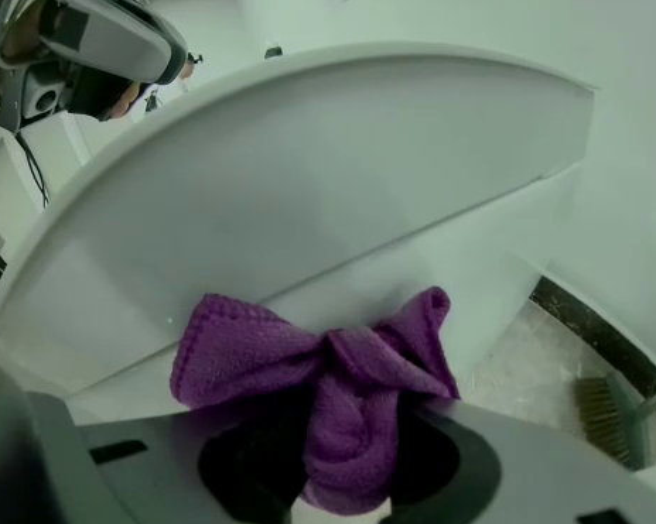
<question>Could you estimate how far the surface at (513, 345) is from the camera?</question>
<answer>40.6 cm</answer>
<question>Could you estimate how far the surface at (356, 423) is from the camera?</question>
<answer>7.2 cm</answer>
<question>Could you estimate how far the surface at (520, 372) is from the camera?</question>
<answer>34.8 cm</answer>
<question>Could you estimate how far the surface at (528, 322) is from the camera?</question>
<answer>43.3 cm</answer>
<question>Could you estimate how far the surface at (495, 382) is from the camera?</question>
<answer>35.7 cm</answer>
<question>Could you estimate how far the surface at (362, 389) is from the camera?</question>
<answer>8.5 cm</answer>
